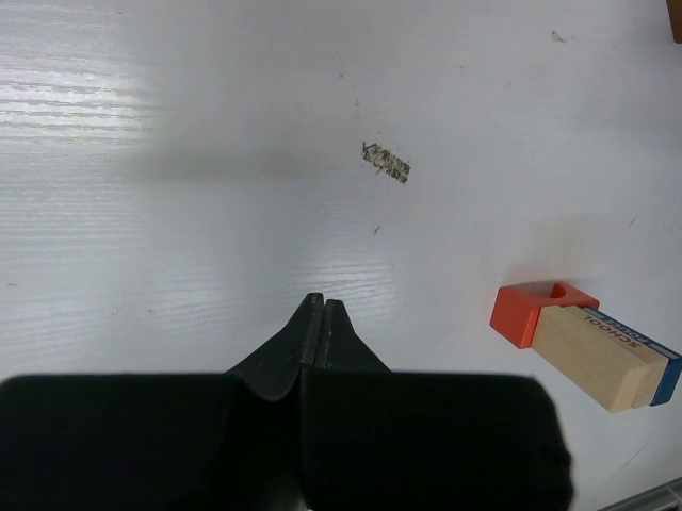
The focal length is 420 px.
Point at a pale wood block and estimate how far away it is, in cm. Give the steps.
Pixel: (604, 369)
Endpoints: (571, 380), (601, 335)
Apparent size = √((601 − 571)² + (380 − 335)²) = 54 px
Physical size ≈ 3.0 cm
Depth = focal length × physical size ÷ apparent size = 420 × 3.0 ÷ 54 = 23.3 cm
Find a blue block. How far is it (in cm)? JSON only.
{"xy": [671, 375], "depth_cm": 21.7}
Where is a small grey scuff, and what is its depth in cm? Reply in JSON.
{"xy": [379, 157], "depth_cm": 21.0}
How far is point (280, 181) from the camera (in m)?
0.197
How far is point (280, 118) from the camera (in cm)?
18.6
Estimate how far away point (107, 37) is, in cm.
15.4
